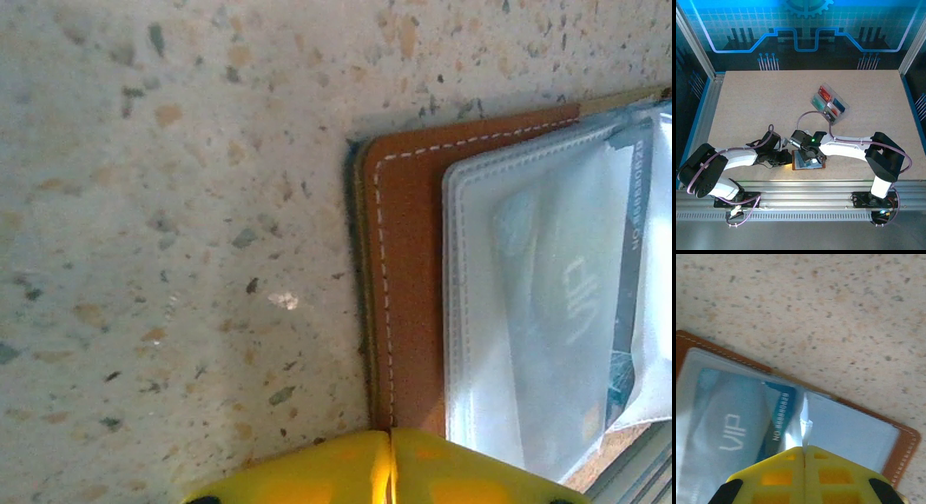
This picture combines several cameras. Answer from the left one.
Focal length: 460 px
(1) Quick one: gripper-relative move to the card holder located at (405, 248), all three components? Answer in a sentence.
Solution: The fingertips need to go 0.4 centimeters to the right, 4.3 centimeters up and 0.4 centimeters forward.
